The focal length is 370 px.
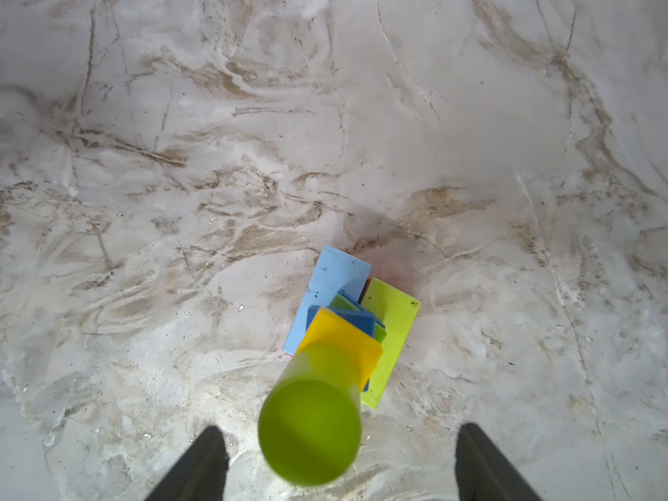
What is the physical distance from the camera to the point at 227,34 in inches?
10.09

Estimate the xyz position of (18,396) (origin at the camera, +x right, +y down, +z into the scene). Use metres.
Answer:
(-0.213, 0.092, 0.260)

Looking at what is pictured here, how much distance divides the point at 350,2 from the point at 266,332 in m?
0.222

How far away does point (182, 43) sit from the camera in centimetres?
25.8

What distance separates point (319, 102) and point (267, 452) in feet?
0.685

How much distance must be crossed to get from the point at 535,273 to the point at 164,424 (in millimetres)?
264

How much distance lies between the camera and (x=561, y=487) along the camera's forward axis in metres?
0.242

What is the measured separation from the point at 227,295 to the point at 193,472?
18.1 centimetres

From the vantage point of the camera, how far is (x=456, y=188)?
0.812 feet

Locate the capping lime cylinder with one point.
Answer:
(310, 432)

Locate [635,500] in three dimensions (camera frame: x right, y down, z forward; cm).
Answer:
(19.4, 15.0, 24.0)

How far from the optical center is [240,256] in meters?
0.254

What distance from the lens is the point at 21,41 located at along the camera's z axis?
0.863 ft

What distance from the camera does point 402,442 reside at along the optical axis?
247mm

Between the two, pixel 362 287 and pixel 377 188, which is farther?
pixel 377 188

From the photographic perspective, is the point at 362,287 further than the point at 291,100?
No

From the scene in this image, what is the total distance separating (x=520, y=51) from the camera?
0.247 metres

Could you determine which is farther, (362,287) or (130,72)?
(130,72)
